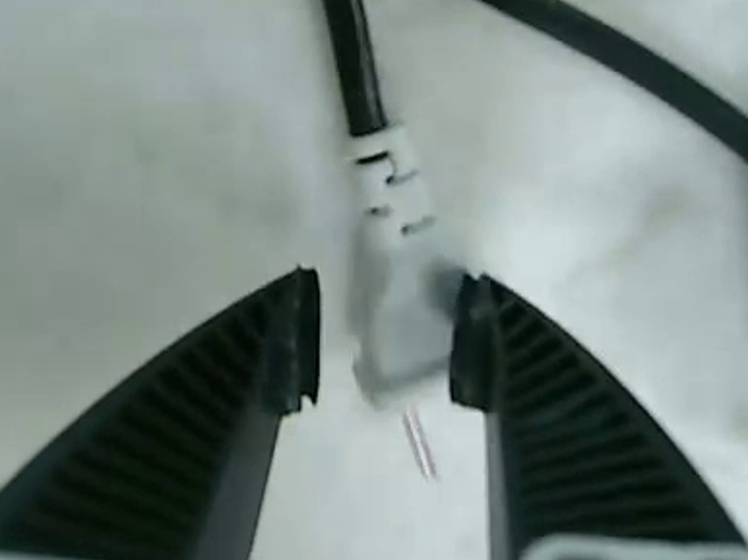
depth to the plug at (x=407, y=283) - 5 in.
